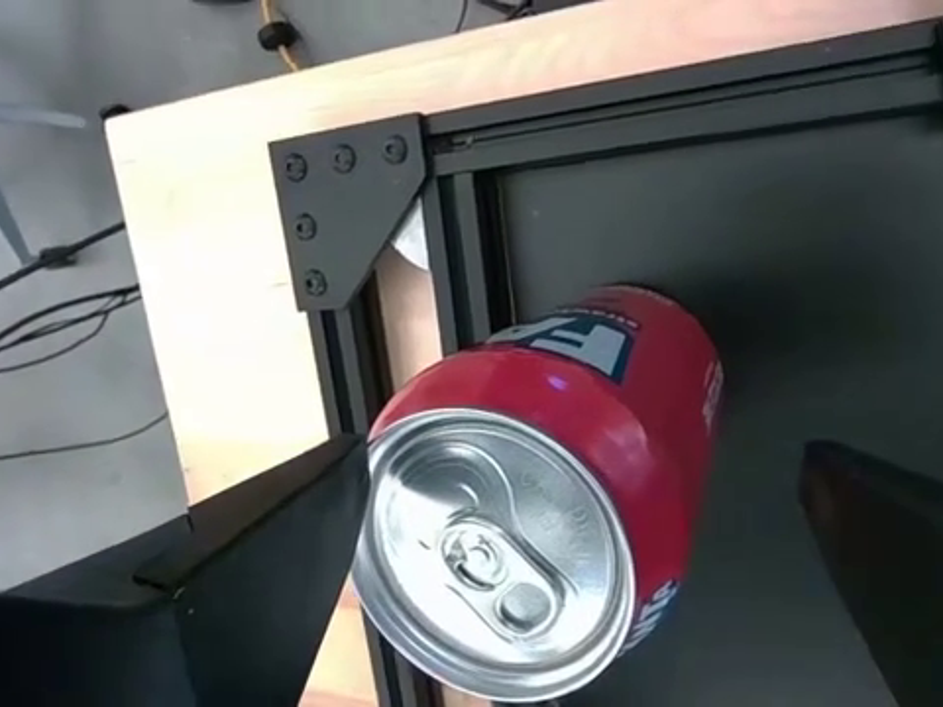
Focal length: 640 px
Prompt: Along the camera's depth axis, is the metal corner bracket @ (336, 199) closer or farther than the red soda can @ (553, 489)?
1) farther 2) closer
Response: 1) farther

Prompt: The metal corner bracket @ (336, 199) stays where it is. Does the red soda can @ (553, 489) need to be moved left or right to reach it?
1) left 2) right
Response: 1) left

Prompt: In the image, should the metal corner bracket @ (336, 199) move up or down to reach the red soda can @ (553, 489)?
1) up 2) down
Response: 2) down

